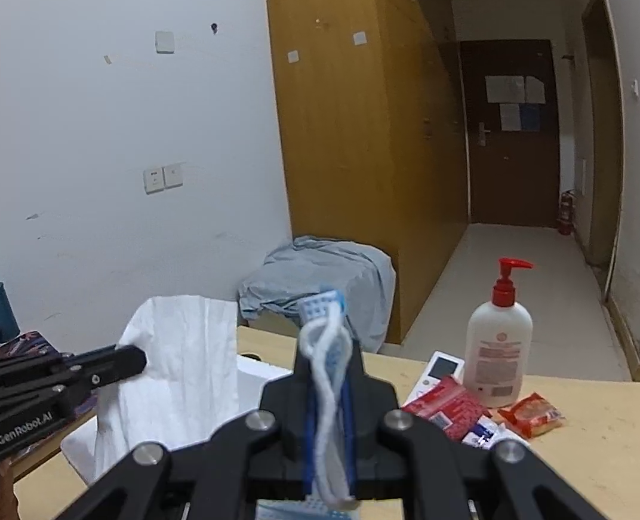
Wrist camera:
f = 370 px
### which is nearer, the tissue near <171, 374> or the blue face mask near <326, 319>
The blue face mask

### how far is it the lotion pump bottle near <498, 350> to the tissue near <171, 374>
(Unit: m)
0.35 m

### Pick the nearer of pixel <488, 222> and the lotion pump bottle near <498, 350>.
The lotion pump bottle near <498, 350>

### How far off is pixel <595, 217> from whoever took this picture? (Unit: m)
2.25 m

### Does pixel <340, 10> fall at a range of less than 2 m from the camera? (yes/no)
Yes

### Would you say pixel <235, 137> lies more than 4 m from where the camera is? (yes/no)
No

